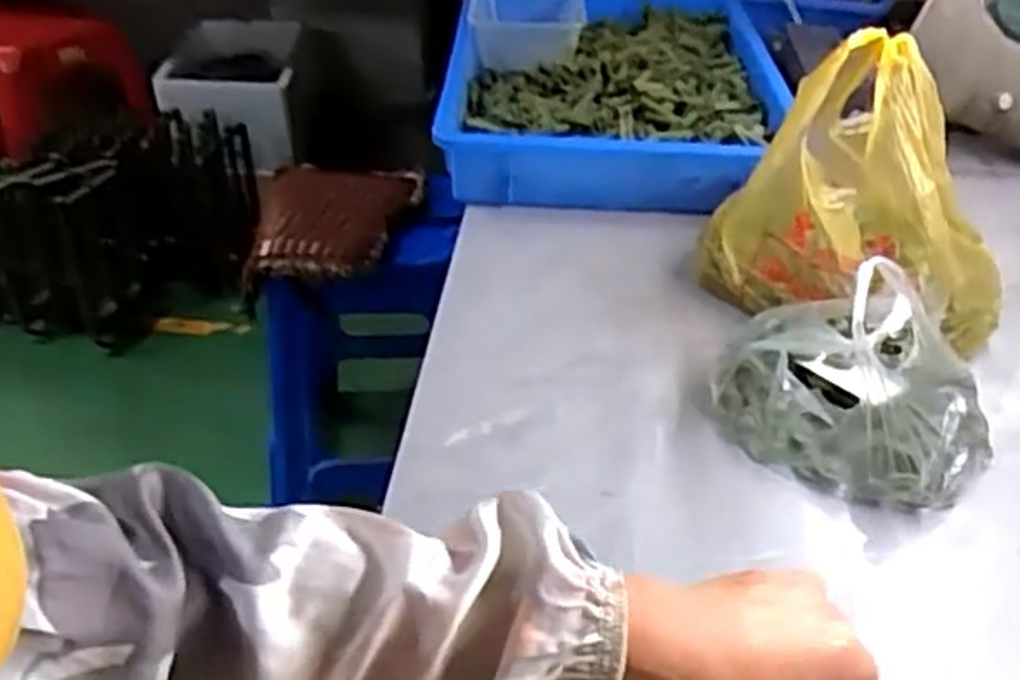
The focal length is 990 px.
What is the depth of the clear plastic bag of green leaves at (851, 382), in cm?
66.1
